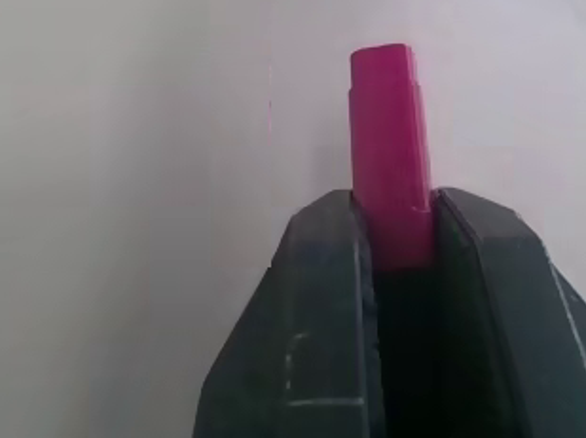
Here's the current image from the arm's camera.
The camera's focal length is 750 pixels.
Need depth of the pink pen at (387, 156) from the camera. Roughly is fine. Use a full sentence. From the lens, the pink pen at (387, 156) is about 4 in away.
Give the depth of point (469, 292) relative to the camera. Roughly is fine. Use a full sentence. The depth of point (469, 292) is 3 in.
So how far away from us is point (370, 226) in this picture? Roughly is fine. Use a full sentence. Point (370, 226) is at a depth of 3 in.
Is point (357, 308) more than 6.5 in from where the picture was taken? nope
